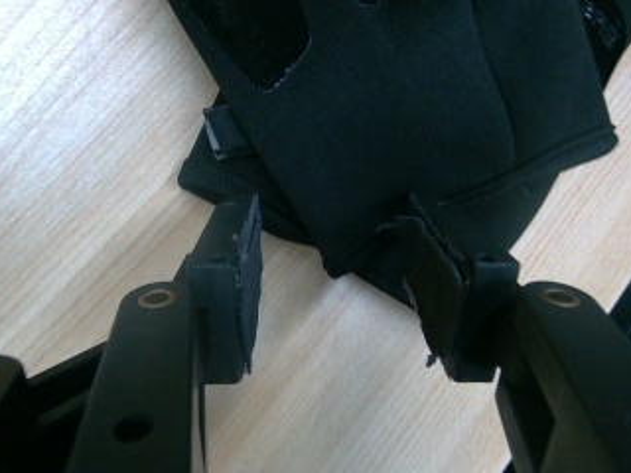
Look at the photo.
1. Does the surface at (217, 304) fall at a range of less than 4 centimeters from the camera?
No
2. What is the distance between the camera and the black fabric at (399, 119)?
Maybe 11.1 centimeters.
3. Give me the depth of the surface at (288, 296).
Somewhere near 12.3 centimeters.
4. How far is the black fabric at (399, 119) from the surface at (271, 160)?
They're about 3.6 centimeters apart.
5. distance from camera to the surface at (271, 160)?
10.3 centimeters, roughly.
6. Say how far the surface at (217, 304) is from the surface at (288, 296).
Close to 4.9 centimeters.
